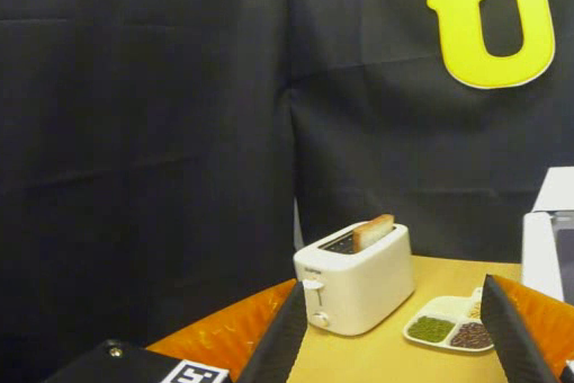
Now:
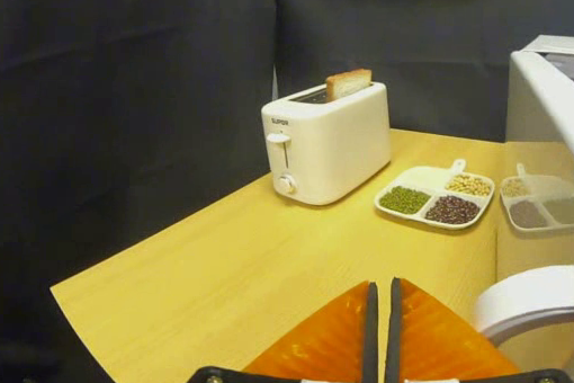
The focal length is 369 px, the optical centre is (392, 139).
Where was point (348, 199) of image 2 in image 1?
[378, 329]
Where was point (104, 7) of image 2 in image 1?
[126, 131]
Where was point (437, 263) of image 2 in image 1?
[462, 382]
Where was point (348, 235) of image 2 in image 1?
[381, 362]
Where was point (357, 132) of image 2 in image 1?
[384, 274]
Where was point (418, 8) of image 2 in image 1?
[431, 136]
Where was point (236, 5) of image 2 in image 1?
[256, 131]
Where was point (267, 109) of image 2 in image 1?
[299, 257]
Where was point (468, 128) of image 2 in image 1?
[485, 252]
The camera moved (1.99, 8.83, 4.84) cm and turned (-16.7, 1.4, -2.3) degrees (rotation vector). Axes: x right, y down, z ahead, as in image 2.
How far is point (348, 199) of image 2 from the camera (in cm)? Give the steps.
Match in image 1: (378, 329)
Lens distortion: too large to triangulate
Depth by eye ≈ 54.7 cm
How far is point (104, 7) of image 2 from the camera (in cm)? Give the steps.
Match in image 1: (126, 131)
Lens distortion: too large to triangulate
Depth by eye ≈ 52.5 cm
